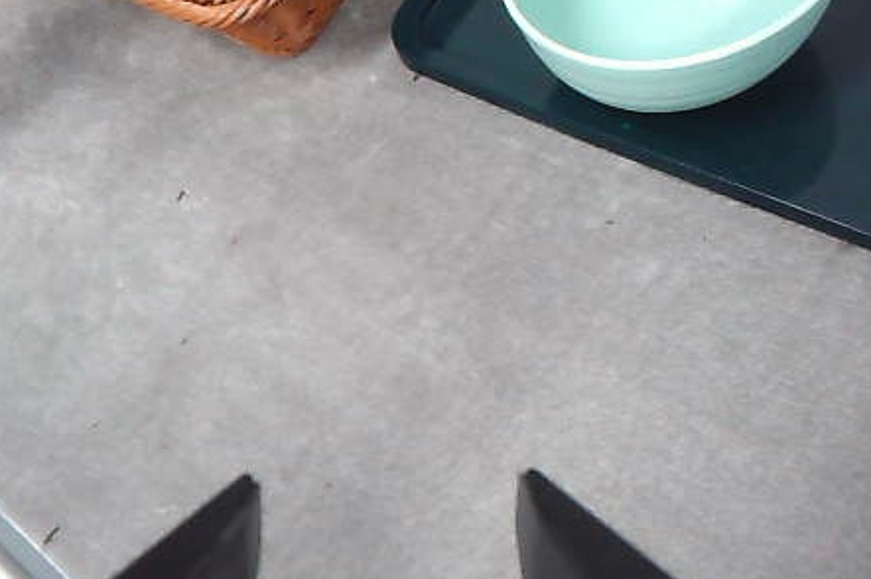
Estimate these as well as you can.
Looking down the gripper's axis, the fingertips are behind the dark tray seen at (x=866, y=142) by 21 centimeters.
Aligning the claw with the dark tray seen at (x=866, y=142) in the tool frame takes 17 centimeters to the right and 1 centimeter up.
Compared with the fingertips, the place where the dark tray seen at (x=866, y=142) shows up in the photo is higher.
